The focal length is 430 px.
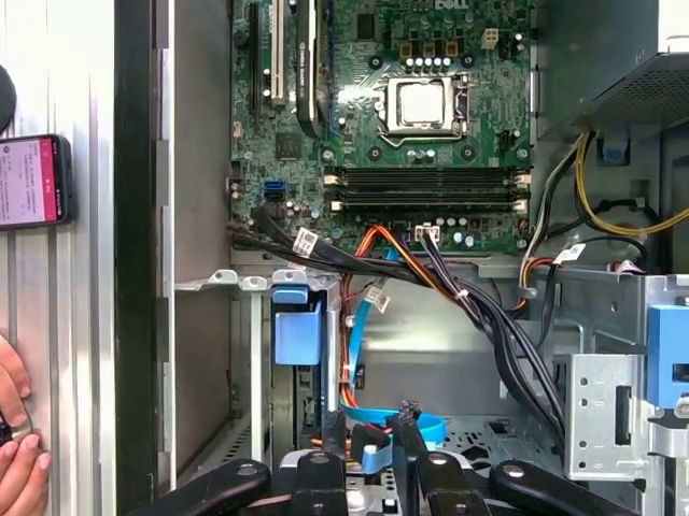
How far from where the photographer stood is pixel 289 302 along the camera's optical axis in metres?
0.211

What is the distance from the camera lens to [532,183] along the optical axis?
1.141ft

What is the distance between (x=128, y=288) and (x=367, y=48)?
10.54 inches

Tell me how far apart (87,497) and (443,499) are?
0.426 metres

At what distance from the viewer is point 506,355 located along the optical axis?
0.253 metres

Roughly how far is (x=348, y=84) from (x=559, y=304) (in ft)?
0.767

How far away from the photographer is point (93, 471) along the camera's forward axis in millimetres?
387

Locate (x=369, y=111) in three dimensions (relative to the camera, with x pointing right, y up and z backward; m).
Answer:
(0.020, 0.124, -0.348)

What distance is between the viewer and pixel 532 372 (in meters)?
0.288

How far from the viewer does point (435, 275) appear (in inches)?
11.75

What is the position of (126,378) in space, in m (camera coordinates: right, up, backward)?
(-0.104, -0.055, -0.200)

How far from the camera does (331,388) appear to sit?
223mm

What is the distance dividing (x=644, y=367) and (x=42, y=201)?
45.2cm

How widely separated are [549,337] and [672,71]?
0.170 metres

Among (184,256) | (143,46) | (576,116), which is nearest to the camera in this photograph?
(143,46)

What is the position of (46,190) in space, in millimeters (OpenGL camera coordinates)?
(-260, 63, -368)

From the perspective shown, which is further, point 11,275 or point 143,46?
point 11,275

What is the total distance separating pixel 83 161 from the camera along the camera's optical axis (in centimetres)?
38.0

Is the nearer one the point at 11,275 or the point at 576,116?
the point at 576,116

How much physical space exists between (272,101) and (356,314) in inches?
7.24

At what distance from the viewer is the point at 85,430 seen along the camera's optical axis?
386 millimetres

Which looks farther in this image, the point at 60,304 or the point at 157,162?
the point at 60,304

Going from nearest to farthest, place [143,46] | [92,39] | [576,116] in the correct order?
1. [143,46]
2. [576,116]
3. [92,39]
